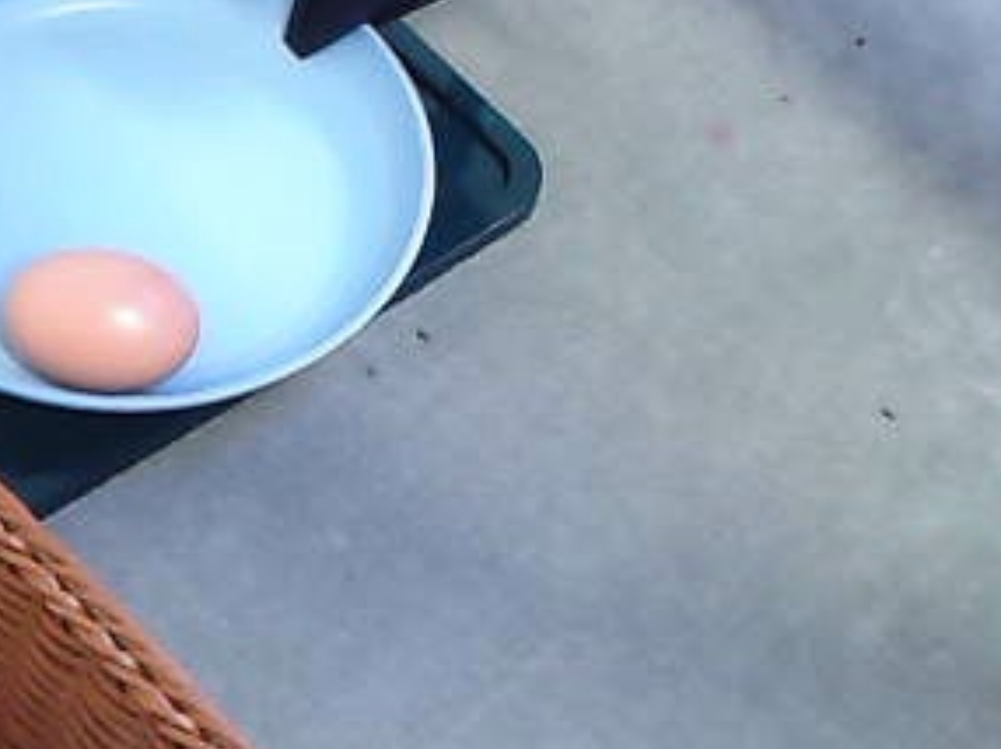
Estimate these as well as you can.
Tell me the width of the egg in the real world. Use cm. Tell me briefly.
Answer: About 5.9 cm across.
